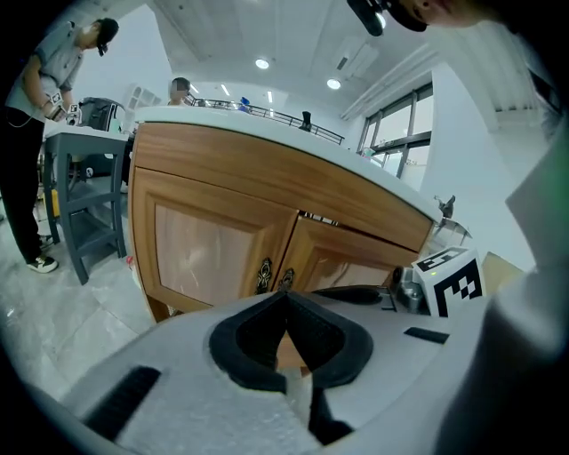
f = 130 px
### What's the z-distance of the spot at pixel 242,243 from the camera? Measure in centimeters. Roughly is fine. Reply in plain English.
From the lens, the spot at pixel 242,243 is about 18 cm away.

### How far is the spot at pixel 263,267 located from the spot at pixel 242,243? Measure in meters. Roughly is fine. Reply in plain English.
The direct distance between the spot at pixel 263,267 and the spot at pixel 242,243 works out to 0.05 m.

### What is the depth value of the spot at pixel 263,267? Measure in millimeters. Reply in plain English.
The spot at pixel 263,267 is at a depth of 192 mm.

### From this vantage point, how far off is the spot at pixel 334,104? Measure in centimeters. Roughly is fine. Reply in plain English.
The spot at pixel 334,104 sits 449 cm from the camera.

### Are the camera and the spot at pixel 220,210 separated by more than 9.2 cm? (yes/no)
Yes.

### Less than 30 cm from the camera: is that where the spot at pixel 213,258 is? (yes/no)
Yes.

